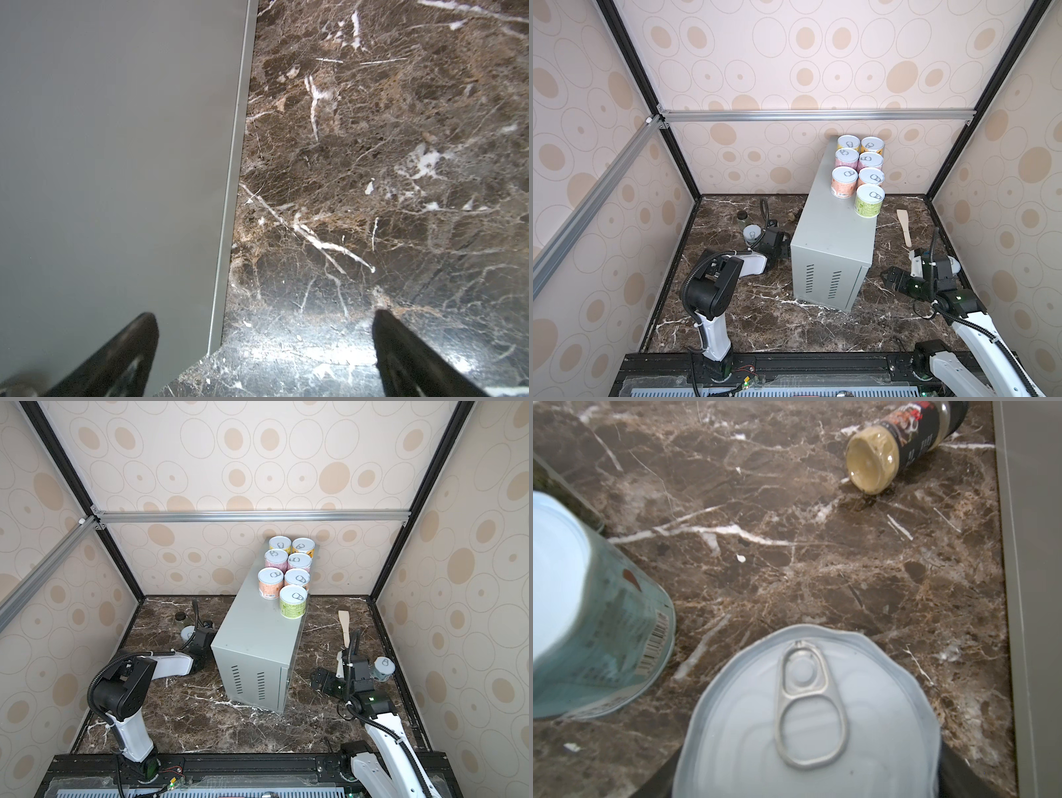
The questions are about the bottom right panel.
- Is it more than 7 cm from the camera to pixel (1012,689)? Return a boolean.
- True
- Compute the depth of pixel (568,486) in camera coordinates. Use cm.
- That's 13 cm.
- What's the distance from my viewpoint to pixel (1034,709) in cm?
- I'd estimate 11 cm.
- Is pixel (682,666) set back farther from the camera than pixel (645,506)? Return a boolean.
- False
